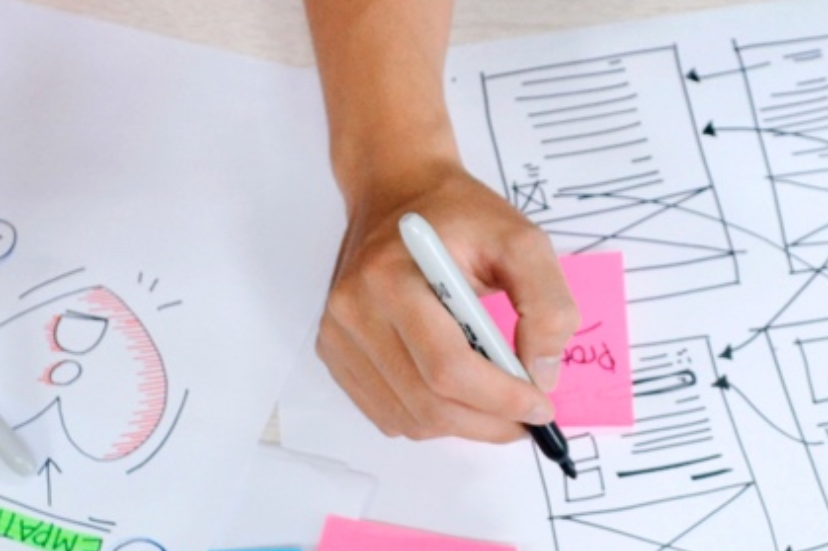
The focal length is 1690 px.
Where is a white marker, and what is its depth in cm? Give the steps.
Position in the image: (475, 322)
Endpoints: (406, 216), (576, 476)
Size in the image = √((576 - 406)² + (476 - 216)²) = 311 px
Actual size ≈ 10.9 cm
Distance from the camera = focal length × actual size / size in the image = 1690 × 10.9 / 311 = 59.2 cm
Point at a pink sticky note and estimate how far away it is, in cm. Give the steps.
Position in the image: (587, 344)
Endpoints: (579, 255), (597, 423)
Size in the image = √((597 - 579)² + (423 - 255)²) = 169 px
Actual size ≈ 6.6 cm
Distance from the camera = focal length × actual size / size in the image = 1690 × 6.6 / 169 = 66.0 cm
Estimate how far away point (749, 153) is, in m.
0.699
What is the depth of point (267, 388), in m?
0.653
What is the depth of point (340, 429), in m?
0.646
